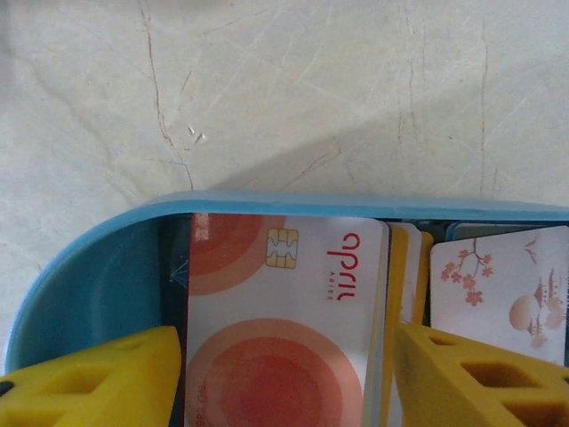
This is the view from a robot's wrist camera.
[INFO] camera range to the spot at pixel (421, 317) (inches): 4
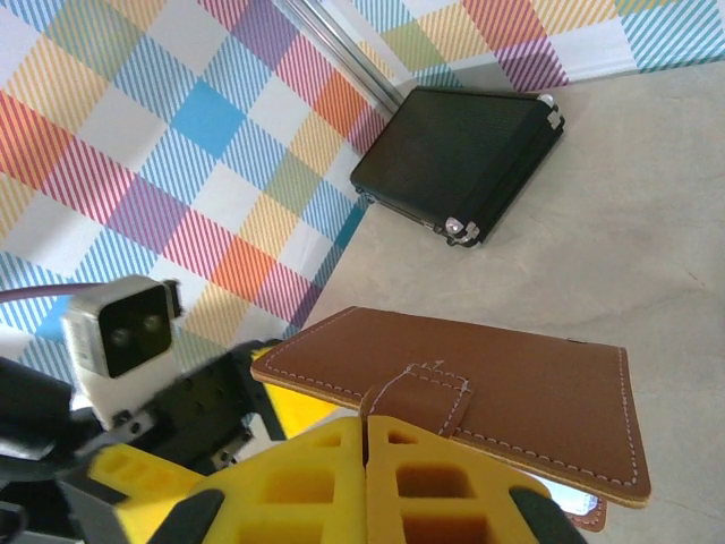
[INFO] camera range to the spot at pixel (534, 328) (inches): 19
